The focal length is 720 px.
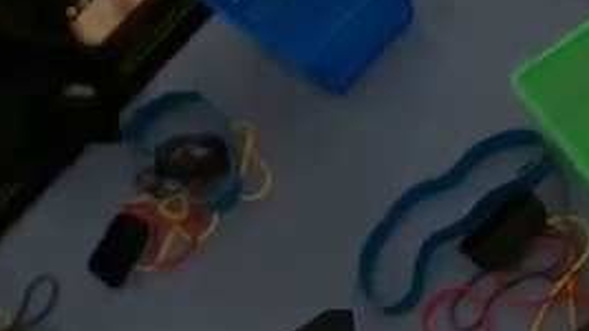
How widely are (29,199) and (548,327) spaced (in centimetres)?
49.0

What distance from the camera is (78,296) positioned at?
59.1 cm

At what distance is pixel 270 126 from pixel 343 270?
15.6 cm

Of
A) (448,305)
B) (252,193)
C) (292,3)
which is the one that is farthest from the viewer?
(292,3)

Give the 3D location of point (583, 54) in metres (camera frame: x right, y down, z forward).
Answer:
(0.168, -0.066, 0.401)

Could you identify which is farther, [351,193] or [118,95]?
[118,95]

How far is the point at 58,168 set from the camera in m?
0.69

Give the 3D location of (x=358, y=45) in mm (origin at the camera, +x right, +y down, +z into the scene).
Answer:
(48, -88, 534)

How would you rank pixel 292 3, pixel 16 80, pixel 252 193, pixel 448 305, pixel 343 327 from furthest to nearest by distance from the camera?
pixel 292 3, pixel 252 193, pixel 16 80, pixel 448 305, pixel 343 327

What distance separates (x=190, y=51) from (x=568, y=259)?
41.9cm

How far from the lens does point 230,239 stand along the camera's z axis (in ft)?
1.76

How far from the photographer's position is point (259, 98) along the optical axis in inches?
23.79

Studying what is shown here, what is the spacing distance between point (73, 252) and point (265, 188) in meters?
0.18

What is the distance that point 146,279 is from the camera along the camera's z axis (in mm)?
561

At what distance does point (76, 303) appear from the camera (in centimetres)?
58.8

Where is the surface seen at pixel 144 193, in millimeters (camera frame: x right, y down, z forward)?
(-117, 23, 612)

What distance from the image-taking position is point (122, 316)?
553mm

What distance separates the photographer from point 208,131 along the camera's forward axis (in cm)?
61.2

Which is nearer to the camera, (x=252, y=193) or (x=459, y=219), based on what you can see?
(x=459, y=219)

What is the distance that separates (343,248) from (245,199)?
0.336 ft

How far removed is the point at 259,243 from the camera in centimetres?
51.9

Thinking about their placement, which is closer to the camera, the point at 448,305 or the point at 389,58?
the point at 448,305

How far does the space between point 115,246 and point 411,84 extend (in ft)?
0.84
